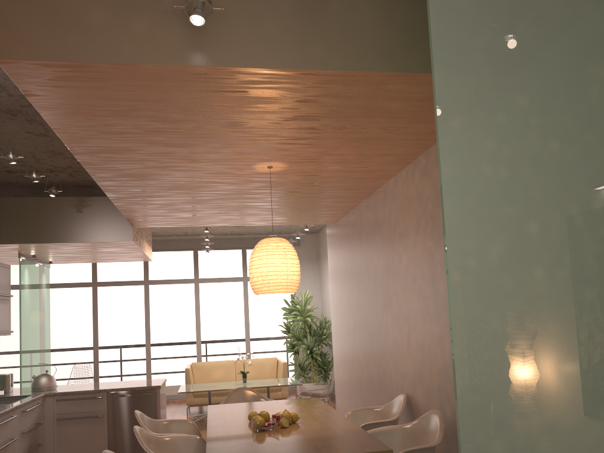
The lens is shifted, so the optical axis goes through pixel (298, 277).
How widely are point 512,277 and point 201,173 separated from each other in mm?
3222

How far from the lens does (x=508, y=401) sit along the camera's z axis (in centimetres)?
149

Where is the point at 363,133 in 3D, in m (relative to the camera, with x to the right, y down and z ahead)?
(0.44, -0.98, 3.52)

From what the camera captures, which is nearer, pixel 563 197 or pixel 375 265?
pixel 563 197

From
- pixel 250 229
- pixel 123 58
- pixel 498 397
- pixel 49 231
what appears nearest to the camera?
pixel 498 397

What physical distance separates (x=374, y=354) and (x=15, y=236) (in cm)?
450

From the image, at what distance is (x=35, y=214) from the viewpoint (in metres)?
6.35

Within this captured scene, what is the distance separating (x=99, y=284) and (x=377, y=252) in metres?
7.25

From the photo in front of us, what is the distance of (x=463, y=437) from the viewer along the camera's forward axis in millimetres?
1458

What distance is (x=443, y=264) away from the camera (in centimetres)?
375

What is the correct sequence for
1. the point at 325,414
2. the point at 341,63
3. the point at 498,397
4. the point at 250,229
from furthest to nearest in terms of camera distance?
the point at 250,229, the point at 325,414, the point at 341,63, the point at 498,397

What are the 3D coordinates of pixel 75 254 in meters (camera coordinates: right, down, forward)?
(-3.17, -0.32, 7.42)

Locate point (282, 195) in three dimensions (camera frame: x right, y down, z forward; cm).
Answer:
(-16, -82, 520)

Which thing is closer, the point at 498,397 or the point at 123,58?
the point at 498,397

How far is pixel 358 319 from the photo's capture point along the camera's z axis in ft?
19.6

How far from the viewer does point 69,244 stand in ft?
21.4

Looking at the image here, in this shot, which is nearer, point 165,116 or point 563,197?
point 563,197

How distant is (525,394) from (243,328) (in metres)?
9.73

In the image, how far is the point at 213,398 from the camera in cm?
899

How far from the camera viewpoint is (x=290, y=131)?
3425mm

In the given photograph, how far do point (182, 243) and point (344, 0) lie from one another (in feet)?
28.6

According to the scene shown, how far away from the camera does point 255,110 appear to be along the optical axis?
306 centimetres

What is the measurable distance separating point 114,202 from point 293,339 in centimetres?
534
